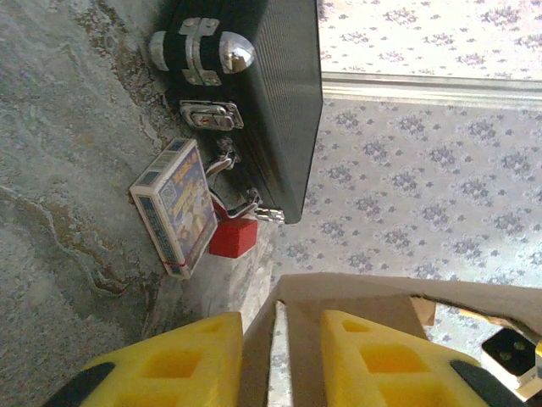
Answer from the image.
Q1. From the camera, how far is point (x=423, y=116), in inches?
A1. about 26.3 inches

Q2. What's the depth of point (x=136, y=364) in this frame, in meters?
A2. about 0.063 meters

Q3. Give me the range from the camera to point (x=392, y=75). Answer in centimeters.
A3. about 65.6 centimeters

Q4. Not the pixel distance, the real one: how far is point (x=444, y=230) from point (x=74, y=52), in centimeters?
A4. about 65.7 centimeters

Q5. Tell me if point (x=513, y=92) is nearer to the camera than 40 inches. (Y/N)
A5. Y

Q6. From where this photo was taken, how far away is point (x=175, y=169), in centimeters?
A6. about 21.6 centimeters

